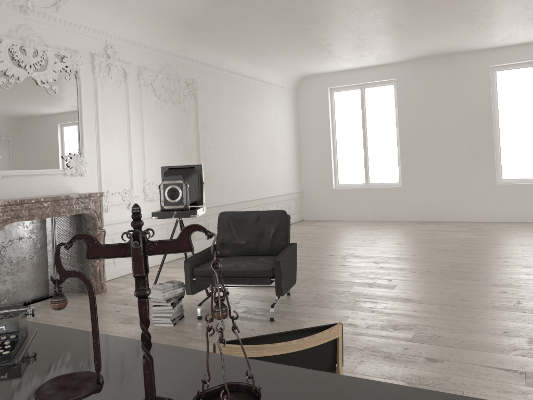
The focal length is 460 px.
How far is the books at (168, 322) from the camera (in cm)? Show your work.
Opposite edges: (153, 323), (184, 316)
Real span ≈ 30.7 cm
Span in the image = √((184 − 153)² + (323 − 316)²) = 32 px
Distance from the camera = focal length × real span ÷ span in the image = 460 × 30.7 ÷ 32 = 441.3 cm
